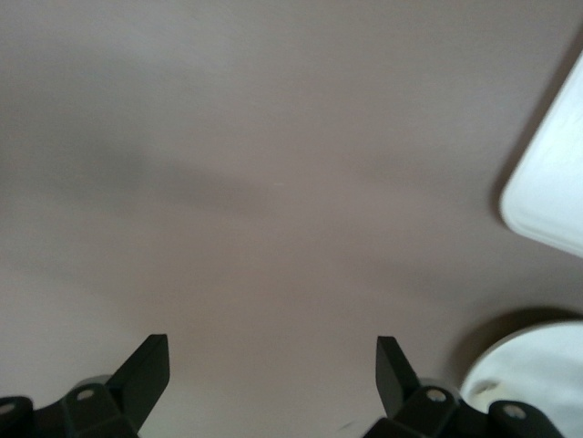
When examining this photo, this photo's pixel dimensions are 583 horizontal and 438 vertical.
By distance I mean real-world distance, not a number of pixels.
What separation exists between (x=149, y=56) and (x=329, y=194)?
0.684ft

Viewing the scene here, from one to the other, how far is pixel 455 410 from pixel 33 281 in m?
0.477

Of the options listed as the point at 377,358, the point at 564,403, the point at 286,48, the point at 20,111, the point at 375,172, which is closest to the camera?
the point at 377,358

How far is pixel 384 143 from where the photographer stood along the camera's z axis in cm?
32.0

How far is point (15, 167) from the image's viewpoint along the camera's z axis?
1.221 ft

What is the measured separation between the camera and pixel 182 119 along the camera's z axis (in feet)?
1.097

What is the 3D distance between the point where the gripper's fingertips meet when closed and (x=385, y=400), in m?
0.054

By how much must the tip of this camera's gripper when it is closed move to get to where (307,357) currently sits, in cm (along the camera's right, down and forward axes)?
(2.5, 9.1, 23.9)

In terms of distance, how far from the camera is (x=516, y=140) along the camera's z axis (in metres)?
0.306

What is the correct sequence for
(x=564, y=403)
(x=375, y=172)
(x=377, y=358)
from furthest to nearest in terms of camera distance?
(x=564, y=403), (x=375, y=172), (x=377, y=358)

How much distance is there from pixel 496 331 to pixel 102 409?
38.2 cm

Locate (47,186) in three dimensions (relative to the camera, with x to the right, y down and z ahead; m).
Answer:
(-0.264, -0.039, 0.374)

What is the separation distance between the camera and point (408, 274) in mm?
357

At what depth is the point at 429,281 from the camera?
0.356 m

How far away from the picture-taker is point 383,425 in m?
0.085

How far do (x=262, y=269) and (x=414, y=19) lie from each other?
26.7cm

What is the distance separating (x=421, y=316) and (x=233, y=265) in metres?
0.205

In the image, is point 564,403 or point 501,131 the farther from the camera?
point 564,403

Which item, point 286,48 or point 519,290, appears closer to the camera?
point 286,48

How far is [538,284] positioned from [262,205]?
11.13 inches

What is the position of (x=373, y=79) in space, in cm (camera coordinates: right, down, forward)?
(6.9, -12.4, 30.4)

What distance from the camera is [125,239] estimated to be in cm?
38.3

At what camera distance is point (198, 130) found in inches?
13.25

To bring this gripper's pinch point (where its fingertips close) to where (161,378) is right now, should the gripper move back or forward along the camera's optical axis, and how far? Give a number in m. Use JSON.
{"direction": "back", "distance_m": 0.020}

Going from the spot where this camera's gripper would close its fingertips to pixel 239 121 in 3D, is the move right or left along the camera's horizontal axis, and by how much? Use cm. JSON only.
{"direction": "left", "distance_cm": 4.1}

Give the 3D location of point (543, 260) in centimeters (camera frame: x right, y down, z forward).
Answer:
(23.9, 3.6, 33.6)

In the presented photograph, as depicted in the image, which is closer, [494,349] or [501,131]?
[501,131]
